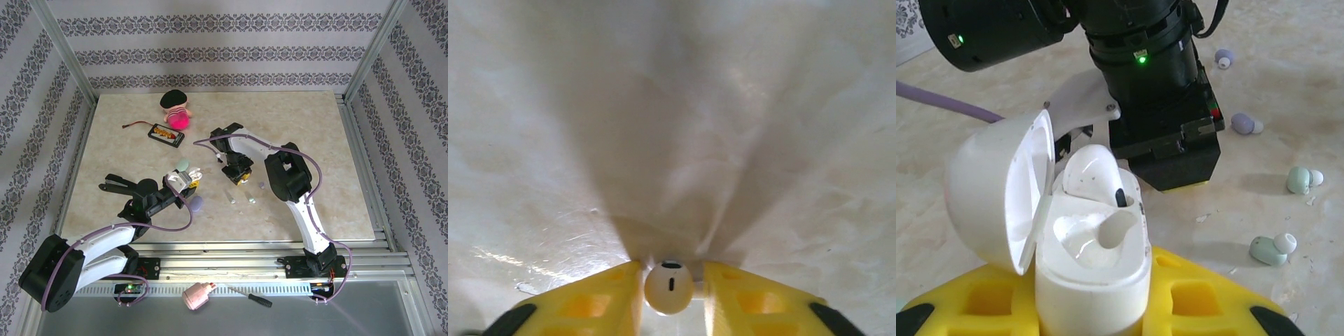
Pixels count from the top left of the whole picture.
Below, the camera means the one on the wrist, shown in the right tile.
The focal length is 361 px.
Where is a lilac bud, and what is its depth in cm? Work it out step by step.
Position in the image: (1246, 123)
Edge pixels: (1231, 123), (1262, 123)
Size in pixels = 1262 - 1231 = 31 px
True size: about 2.6 cm
Depth = focal length * true size / size in pixels = 361 * 2.6 / 31 = 30.3 cm
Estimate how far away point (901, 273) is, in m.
0.265
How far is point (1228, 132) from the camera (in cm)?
32.9
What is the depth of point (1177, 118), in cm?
20.7
